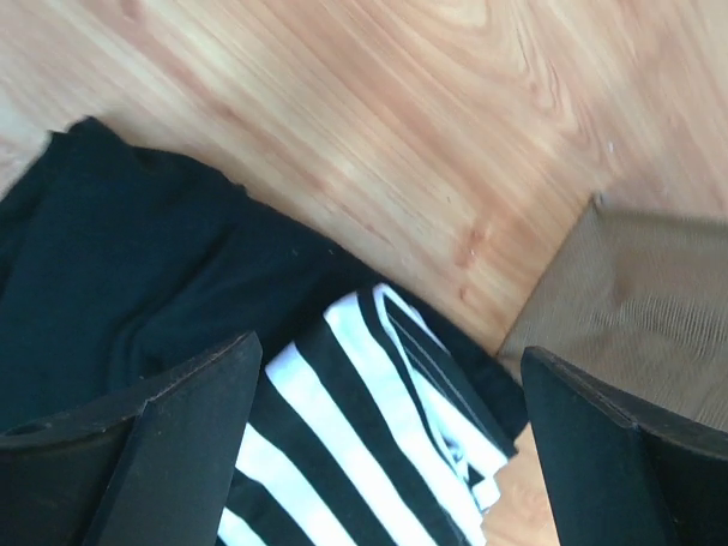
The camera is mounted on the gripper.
**Is the striped cloth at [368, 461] on the left or right of the gripper as seen in the photo?
a) left b) right**
a) left

**Along the direction of approach, how far does the striped cloth lie ahead of the tips?**
14 mm

